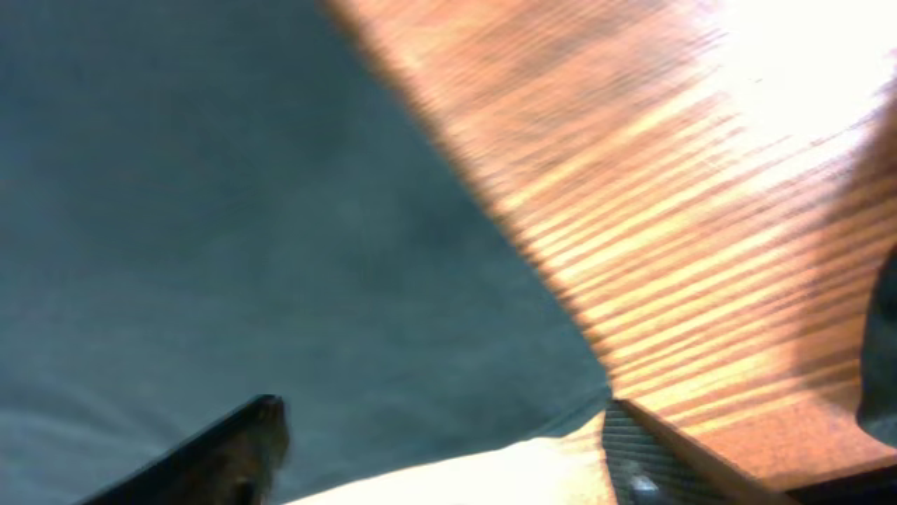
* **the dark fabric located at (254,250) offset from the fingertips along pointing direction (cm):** 4.5
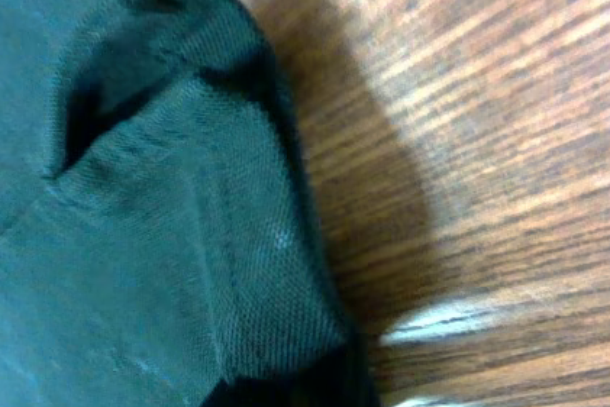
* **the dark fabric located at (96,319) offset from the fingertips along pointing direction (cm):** 3.2
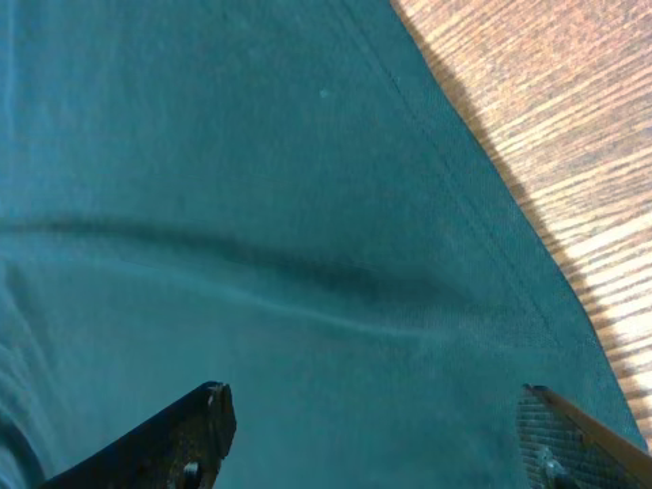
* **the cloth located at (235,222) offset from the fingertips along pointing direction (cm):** 13.8
